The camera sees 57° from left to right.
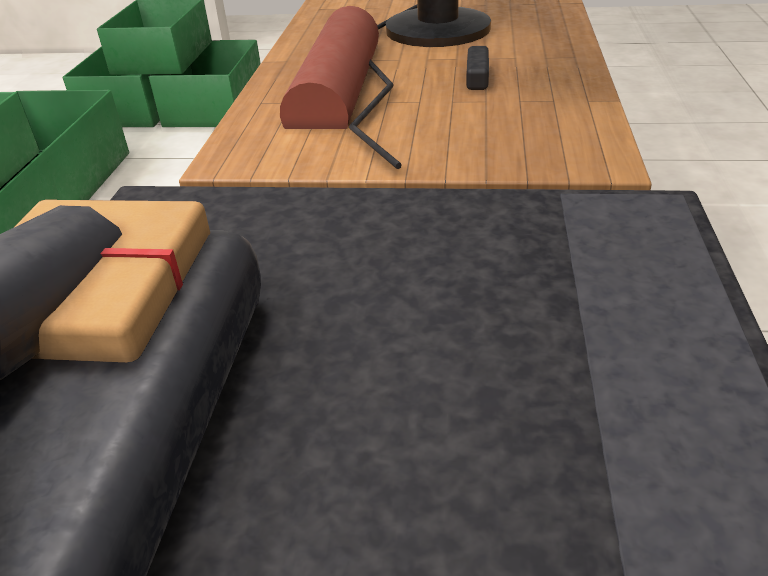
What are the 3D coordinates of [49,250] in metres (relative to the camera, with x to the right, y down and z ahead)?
(-0.624, -0.070, 1.315)

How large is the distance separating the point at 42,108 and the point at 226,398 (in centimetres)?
364.5

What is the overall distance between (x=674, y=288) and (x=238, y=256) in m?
1.035

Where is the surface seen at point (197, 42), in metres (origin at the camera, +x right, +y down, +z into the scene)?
(-1.273, -1.676, 4.814)

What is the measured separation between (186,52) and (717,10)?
179.52 inches

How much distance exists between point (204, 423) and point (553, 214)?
115.7cm

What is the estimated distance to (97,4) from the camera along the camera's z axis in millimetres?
5909

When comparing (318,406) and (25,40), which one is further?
(25,40)

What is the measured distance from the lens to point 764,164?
12.960ft

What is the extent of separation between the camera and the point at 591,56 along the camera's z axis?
3097mm

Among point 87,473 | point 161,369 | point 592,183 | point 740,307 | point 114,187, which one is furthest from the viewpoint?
point 114,187

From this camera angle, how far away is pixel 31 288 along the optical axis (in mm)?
1240

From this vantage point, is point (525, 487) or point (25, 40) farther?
point (25, 40)

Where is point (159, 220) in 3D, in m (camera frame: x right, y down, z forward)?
(-0.482, -0.145, 1.513)

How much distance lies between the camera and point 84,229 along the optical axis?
140.9cm

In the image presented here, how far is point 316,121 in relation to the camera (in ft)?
8.636

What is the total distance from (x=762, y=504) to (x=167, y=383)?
3.465ft

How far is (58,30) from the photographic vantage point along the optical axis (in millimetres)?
6086

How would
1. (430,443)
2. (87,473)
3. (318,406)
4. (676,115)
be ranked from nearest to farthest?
(87,473)
(430,443)
(318,406)
(676,115)

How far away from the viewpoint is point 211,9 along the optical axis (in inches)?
229.38

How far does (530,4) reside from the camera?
3.759m

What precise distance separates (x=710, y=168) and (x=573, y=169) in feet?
6.790

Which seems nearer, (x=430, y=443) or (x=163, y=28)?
(x=430, y=443)
